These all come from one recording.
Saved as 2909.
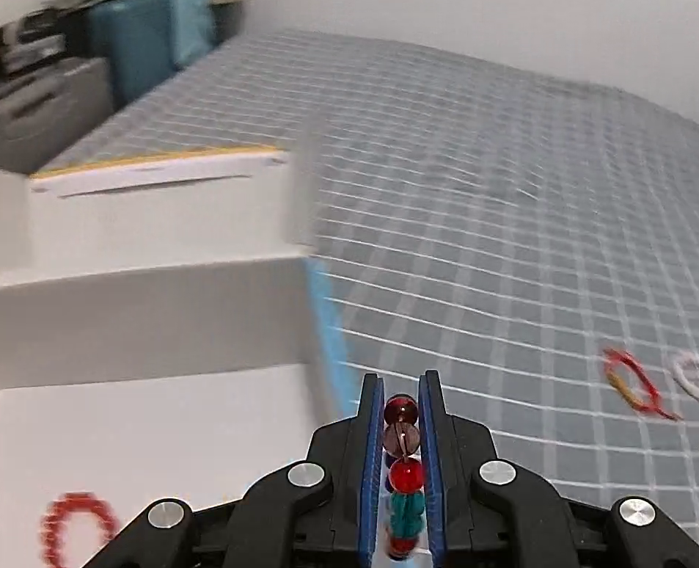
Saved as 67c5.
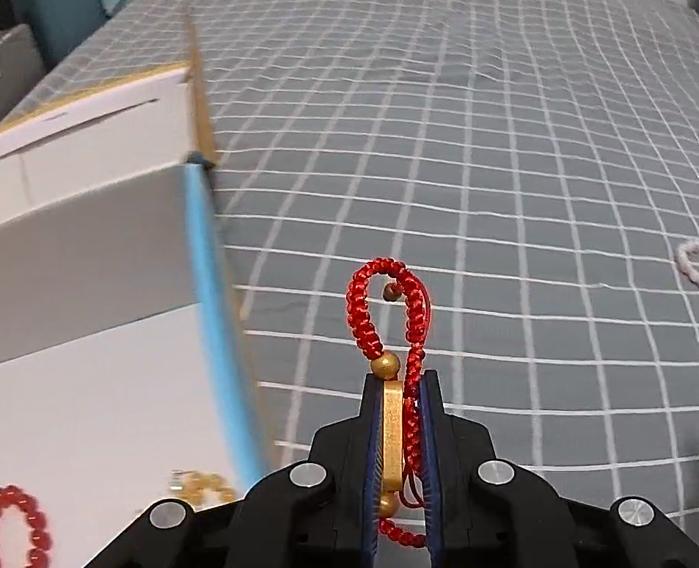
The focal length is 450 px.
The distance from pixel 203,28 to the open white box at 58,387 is 72.9 centimeters.
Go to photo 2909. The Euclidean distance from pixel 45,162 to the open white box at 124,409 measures 69.0 centimeters.
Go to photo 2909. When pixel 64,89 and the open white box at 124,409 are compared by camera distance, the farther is pixel 64,89.
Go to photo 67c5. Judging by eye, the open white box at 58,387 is 28.0 centimeters from the camera.
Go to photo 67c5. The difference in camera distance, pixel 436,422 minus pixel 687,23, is -62.8 centimeters.
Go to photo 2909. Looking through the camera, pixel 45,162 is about 74.9 centimeters away.
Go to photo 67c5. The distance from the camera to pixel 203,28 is 74.0 centimeters.
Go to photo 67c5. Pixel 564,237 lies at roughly 35.7 centimeters from the camera.
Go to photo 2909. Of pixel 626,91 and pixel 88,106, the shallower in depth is pixel 88,106.
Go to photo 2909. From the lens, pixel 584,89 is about 99.1 centimeters away.
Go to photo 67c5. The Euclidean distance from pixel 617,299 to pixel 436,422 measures 29.0 centimeters.
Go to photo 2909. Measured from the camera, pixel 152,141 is 75.6 centimeters away.
